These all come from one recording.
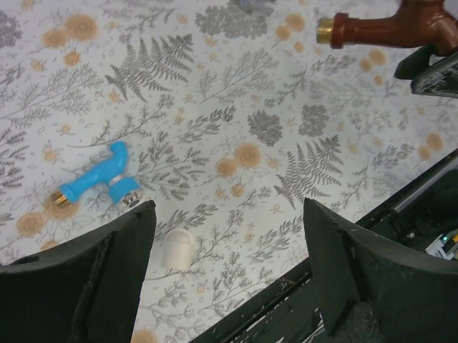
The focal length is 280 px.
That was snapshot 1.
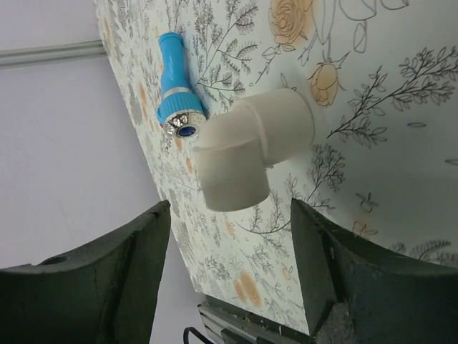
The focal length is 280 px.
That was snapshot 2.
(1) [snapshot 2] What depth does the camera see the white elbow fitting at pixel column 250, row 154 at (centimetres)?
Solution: 12.8 cm.
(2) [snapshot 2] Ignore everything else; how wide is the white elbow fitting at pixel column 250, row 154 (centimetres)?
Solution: Close to 6.0 cm.
